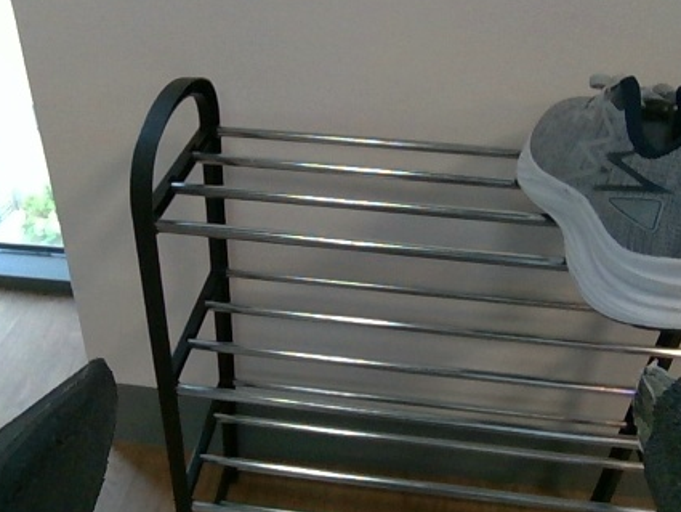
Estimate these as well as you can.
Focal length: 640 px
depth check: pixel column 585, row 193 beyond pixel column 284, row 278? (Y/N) N
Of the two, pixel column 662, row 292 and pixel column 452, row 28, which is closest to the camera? Pixel column 662, row 292
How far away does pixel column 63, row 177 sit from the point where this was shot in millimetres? 659 mm
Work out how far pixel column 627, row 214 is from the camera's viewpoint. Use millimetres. 352 mm
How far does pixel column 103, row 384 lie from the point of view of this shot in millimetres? 95 mm
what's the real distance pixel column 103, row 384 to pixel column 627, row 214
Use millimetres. 322 mm
